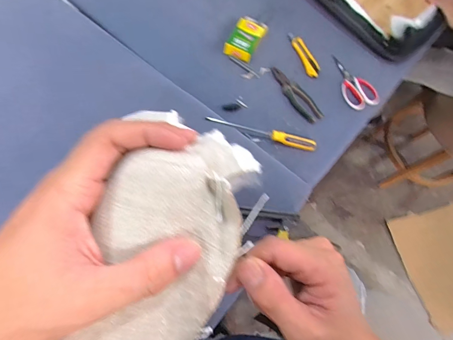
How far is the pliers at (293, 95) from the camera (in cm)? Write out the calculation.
Opposite edges: (270, 68), (320, 119)
Actual span across the view ≈ 19.8 cm
Apparent span = √((320 - 270)² + (119 - 68)²) = 71 px
Focal length ≈ 290 px
Depth = focal length · actual span / apparent span = 290 · 19.8 / 71 = 80.9 cm
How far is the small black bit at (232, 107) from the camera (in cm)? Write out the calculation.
Opposite edges: (222, 108), (240, 106)
Actual span across the view ≈ 5.0 cm
Apparent span = √((240 - 222)² + (108 - 106)²) = 18 px
Depth = focal length · actual span / apparent span = 290 · 5.0 / 18 = 80.6 cm
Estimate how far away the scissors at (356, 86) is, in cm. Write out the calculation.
Opposite edges: (332, 55), (377, 104)
Actual span across the view ≈ 19.2 cm
Apparent span = √((377 - 332)² + (104 - 55)²) = 67 px
Depth = focal length · actual span / apparent span = 290 · 19.2 / 67 = 83.1 cm
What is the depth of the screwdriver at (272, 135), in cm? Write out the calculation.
Opposite edges: (205, 117), (316, 147)
Actual span across the view ≈ 28.7 cm
Apparent span = √((316 - 205)² + (147 - 117)²) = 115 px
Depth = focal length · actual span / apparent span = 290 · 28.7 / 115 = 72.4 cm
